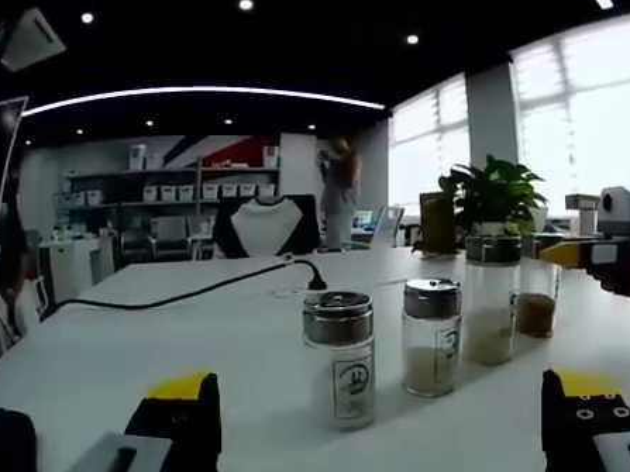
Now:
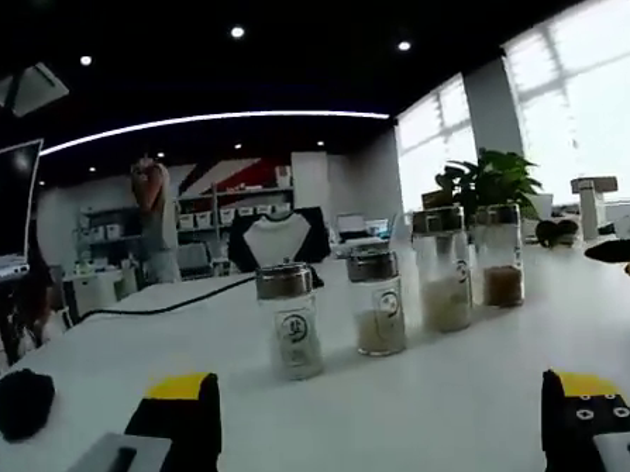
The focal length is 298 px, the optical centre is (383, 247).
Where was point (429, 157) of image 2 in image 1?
[420, 152]
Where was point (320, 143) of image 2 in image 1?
[311, 126]
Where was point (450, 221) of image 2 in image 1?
[508, 253]
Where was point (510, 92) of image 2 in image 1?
[513, 99]
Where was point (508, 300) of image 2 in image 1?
[540, 330]
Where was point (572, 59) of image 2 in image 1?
[580, 76]
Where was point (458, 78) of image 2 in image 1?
[460, 78]
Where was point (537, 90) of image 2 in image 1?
[540, 101]
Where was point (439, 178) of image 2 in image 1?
[442, 180]
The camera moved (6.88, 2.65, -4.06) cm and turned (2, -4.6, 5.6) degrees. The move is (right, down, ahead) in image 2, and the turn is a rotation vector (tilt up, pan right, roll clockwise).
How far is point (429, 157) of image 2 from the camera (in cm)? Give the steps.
In image 1: (420, 152)
Lens distortion: small
Corrected for the turn = (420, 152) rotated by (-2, 4.6, -5.6) degrees = (435, 158)
Parallax in x = 435 - 429 = 6 px, too small to triangulate
Depth ≈ 387.1 cm
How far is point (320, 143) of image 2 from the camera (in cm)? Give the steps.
In image 1: (311, 126)
Lens distortion: too large to triangulate
Depth ≈ 538.8 cm
